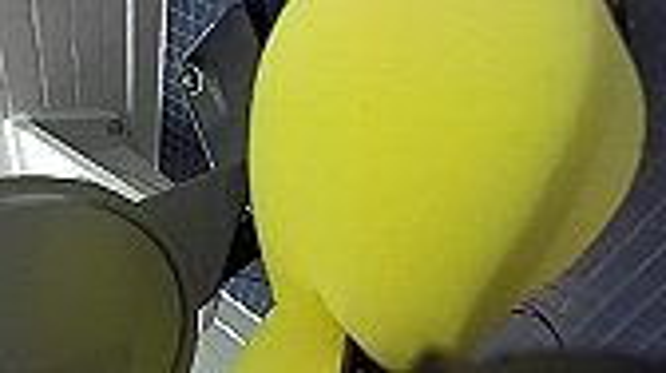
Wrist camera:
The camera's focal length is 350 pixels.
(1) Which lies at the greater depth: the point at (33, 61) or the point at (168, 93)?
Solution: The point at (168, 93).
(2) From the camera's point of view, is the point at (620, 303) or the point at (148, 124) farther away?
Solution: The point at (148, 124).
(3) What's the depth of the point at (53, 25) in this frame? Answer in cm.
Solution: 81.9 cm.
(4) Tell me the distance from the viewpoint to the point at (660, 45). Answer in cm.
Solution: 48.5 cm.
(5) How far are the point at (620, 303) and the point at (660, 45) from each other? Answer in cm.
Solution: 44.3 cm.
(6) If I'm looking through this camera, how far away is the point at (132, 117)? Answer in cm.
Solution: 106.9 cm.
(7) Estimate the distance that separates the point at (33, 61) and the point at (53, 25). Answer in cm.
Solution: 9.7 cm.
